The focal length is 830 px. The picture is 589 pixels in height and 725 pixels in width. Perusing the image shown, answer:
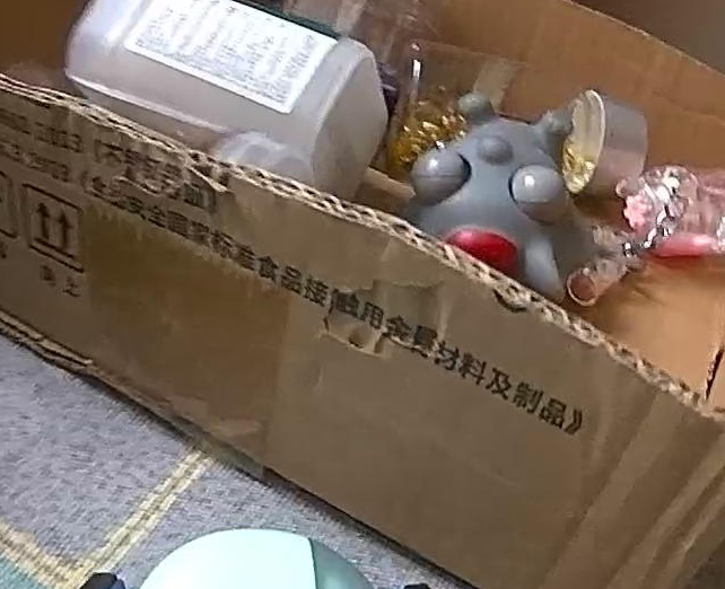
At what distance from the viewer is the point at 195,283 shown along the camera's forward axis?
6.88 inches

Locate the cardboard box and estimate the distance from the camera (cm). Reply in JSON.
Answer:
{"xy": [462, 409], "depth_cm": 15.7}

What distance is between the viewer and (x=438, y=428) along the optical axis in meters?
0.162

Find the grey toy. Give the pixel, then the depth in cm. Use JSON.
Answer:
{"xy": [501, 194], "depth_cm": 22.7}

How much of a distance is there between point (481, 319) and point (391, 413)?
32mm

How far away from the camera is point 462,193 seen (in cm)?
23.0

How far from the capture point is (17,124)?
0.177 m

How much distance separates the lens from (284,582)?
0.394ft

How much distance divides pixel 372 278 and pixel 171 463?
0.081 meters

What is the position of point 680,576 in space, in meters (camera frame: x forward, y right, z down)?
(0.149, 0.063, 0.053)

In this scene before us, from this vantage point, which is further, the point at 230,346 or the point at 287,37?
the point at 287,37

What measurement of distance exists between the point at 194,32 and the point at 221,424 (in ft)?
0.354

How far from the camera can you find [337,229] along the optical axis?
0.495 feet

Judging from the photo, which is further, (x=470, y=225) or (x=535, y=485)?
(x=470, y=225)

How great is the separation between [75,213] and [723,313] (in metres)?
0.215

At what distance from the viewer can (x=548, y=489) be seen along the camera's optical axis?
155mm

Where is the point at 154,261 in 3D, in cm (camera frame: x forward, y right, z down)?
(17.8, -4.5, -0.8)

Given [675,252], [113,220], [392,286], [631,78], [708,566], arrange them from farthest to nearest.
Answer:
1. [631,78]
2. [675,252]
3. [708,566]
4. [113,220]
5. [392,286]

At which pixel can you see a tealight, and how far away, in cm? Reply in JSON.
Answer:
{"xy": [603, 132], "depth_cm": 29.2}

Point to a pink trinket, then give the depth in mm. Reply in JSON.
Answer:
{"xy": [688, 205], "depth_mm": 285}

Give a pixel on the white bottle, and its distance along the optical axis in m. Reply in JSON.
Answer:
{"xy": [225, 64], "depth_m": 0.218}

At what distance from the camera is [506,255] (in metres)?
0.224
